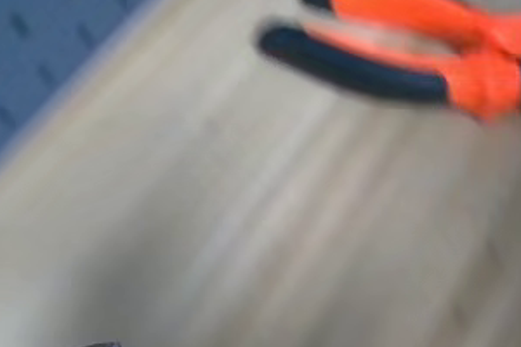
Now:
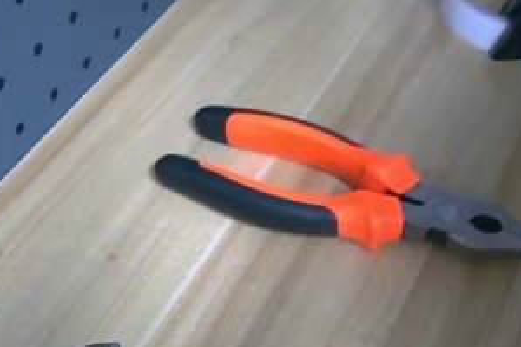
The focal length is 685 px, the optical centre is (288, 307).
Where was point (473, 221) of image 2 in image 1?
out of view
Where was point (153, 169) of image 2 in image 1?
[256, 38]
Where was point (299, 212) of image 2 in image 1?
[408, 80]
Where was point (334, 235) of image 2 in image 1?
[445, 103]
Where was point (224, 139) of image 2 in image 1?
[330, 7]
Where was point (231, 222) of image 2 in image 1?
[337, 91]
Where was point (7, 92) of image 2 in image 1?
out of view
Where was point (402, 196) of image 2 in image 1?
out of view
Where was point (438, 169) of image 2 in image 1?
out of view
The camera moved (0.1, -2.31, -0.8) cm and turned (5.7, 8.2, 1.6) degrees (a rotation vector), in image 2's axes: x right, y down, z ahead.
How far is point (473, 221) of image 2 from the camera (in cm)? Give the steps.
Same point in image 1: out of view, so can't triangulate
Depth by eye ≈ 27.2 cm
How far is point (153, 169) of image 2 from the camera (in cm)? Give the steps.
Same point in image 1: (256, 38)
Lens distortion: small
With the camera's turn undone = (256, 38) rotated by (-5.7, -8.2, -1.6) degrees = (153, 112)
Shift in y = 112 - 169 = -57 px
Pixels from centre = 112 - 307 = -195 px
Depth = (focal length * move down - pixels from centre * move ahead) / shift = (685 * (-2.31) - (-195) * (-0.8)) / (-57) = (-1582.35 - 156) / (-57) = -1738.35 / (-57) = 30.5 cm
